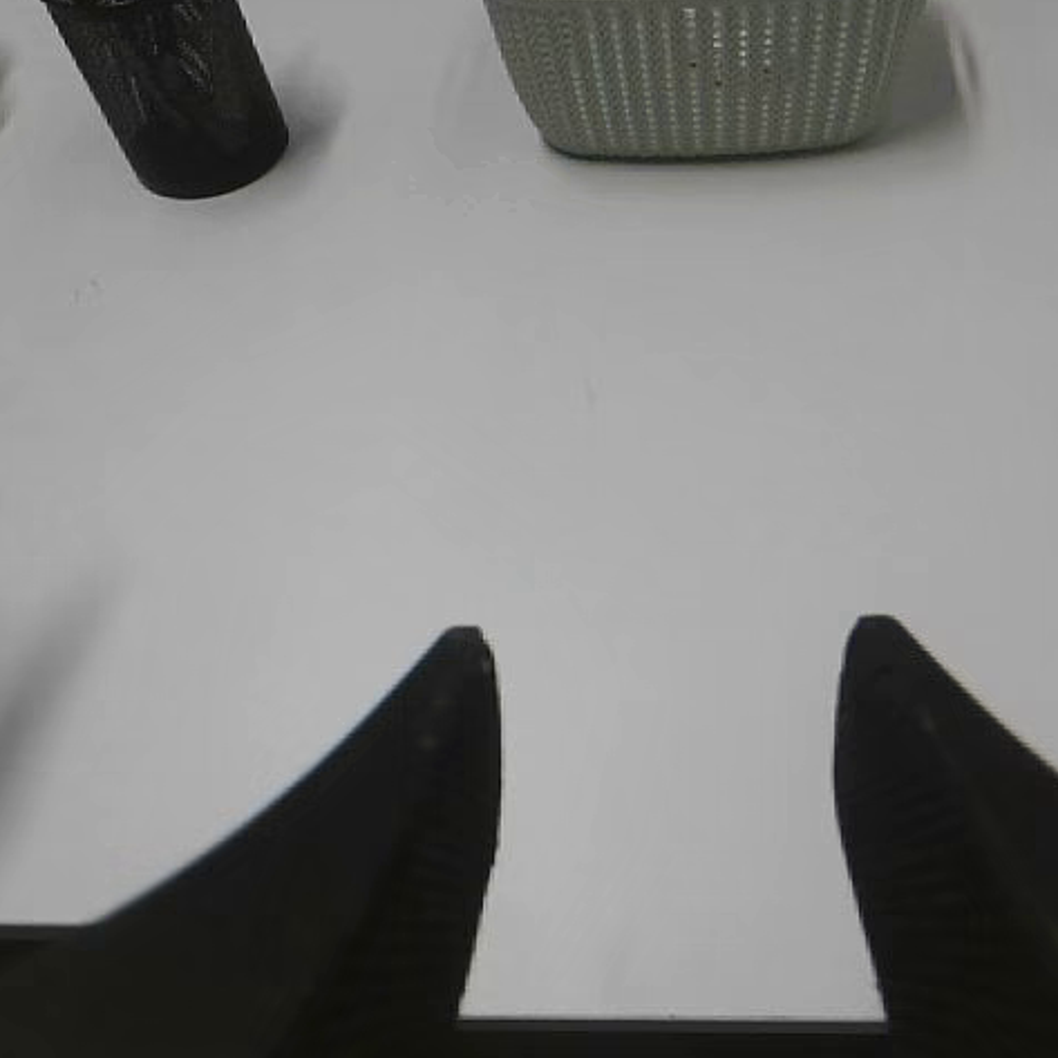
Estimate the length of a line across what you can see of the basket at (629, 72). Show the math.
Real size ~ 16.6 cm
Opposite edges: (508, 71), (891, 71)
Apparent size = 891 - 508 = 383 px
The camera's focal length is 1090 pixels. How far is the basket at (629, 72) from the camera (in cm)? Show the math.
Distance = focal length * real size / apparent size = 1090 * 16.6 / 383 = 47.2 cm
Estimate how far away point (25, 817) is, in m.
0.34
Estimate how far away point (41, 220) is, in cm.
50.9
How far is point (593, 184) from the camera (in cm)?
50.3
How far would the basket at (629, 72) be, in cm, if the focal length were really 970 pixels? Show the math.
Distance = focal length * real size / apparent size = 970 * 16.6 / 383 = 42.0 cm
